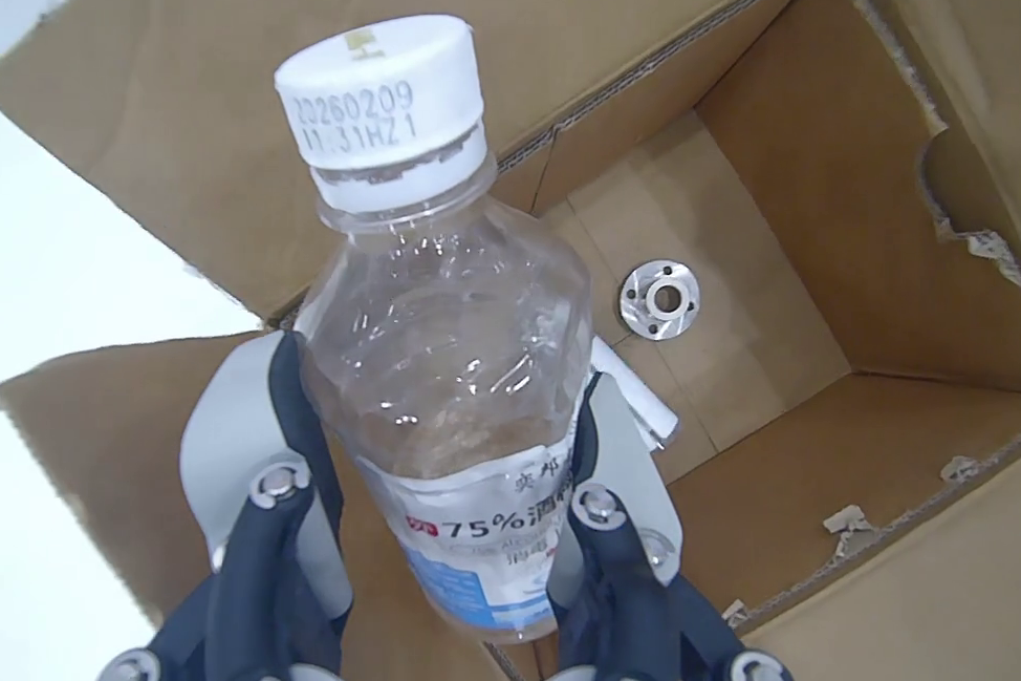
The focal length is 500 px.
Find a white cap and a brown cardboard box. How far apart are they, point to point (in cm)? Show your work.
White cap: pixel (393, 91), depth ≈ 7.5 cm
Brown cardboard box: pixel (882, 146), depth ≈ 23.3 cm
Difference across the image ≈ 23.5 cm
Depth difference = 23.3 − 7.5 = 15.8 cm
Total distance = √(difference across the image² + depth difference²) = √(23.5² + 15.8²) = 28.3 cm
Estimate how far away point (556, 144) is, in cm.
23.3
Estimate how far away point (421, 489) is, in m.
0.10
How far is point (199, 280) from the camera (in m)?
0.39
